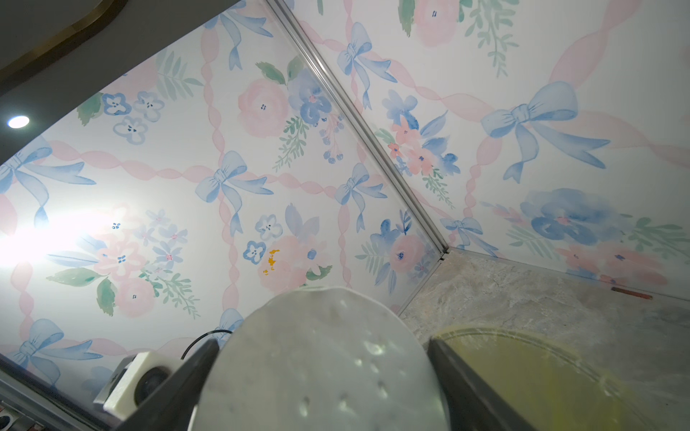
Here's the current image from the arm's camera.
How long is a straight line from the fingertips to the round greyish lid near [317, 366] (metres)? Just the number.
0.021

